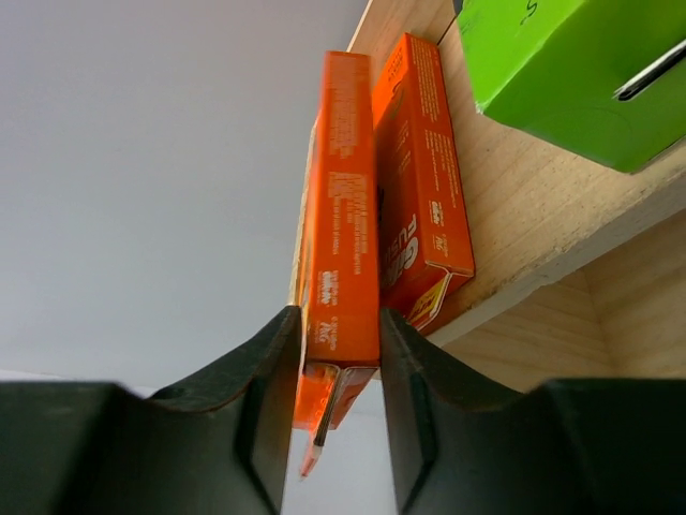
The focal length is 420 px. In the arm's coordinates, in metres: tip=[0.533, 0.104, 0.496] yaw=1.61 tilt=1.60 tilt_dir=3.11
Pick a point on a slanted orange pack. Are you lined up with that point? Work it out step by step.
Slanted orange pack: at (337, 292)
Where the gripper would land, going straight down: (332, 309)
Error right in the picture: about 0.007 m
Error up in the picture: about 0.001 m
Picture right, in the arm's axes = (cos(yaw), sin(yaw)) = (cos(1.61), sin(1.61)) = (-0.039, 0.999)
Picture up, in the arm's axes = (-sin(yaw), cos(yaw)) = (-0.999, -0.039)
Move = error right * picture right + error up * picture up = 0.007 * (-0.039, 0.999) + 0.001 * (-0.999, -0.039) = (-0.001, 0.007) m
New position = tip + move = (0.533, 0.104) + (-0.001, 0.007) = (0.532, 0.111) m
Length of the move = sqrt((-0.001)^2 + 0.007^2) = 0.007 m
Lined up (within 0.02 m)? 0.007 < 0.02, so yes
